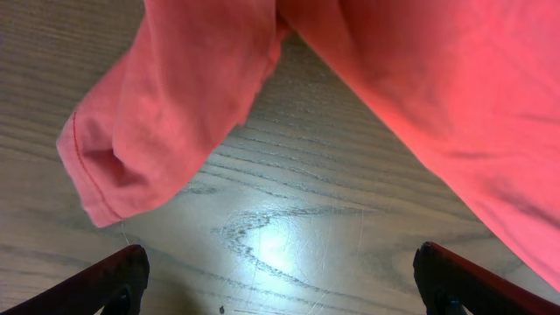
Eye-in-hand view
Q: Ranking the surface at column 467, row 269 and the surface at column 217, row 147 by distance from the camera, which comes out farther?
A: The surface at column 217, row 147.
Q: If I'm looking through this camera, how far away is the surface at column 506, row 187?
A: 192 mm.
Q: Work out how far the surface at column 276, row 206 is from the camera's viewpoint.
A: 197 mm.
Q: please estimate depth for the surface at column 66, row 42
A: 163 mm.
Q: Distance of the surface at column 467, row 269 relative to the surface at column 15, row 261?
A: 273 mm.
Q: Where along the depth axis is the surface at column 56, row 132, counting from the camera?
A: 177 mm.
